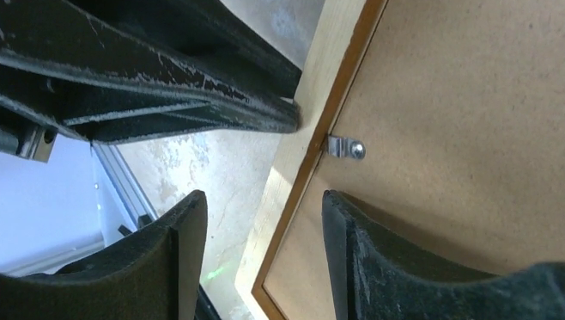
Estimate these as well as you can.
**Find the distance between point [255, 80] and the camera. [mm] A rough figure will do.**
About 139 millimetres.

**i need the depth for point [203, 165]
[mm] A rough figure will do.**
About 268 millimetres.

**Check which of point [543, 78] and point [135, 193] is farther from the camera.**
Point [135, 193].

